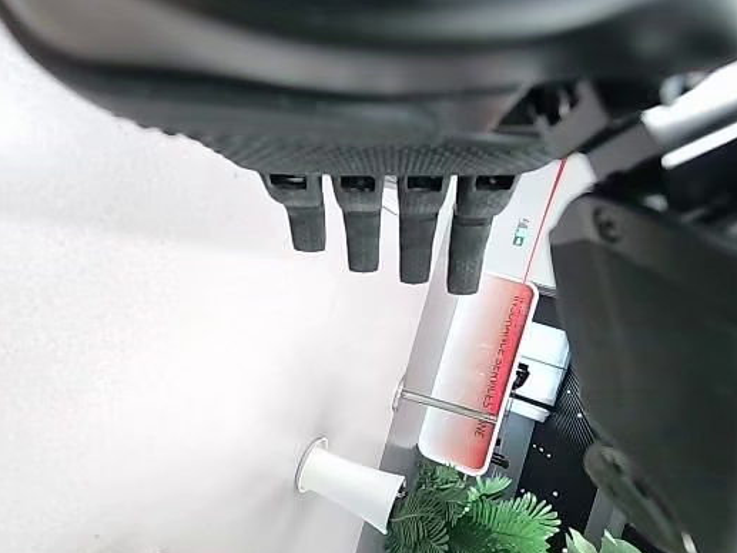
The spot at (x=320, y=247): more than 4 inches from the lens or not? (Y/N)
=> Y
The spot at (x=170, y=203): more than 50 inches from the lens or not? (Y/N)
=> N
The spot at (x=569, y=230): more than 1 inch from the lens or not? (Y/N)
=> Y
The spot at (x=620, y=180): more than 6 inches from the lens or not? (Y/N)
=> N
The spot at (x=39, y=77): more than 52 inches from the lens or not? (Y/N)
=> N
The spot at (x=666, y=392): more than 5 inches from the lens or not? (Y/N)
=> N
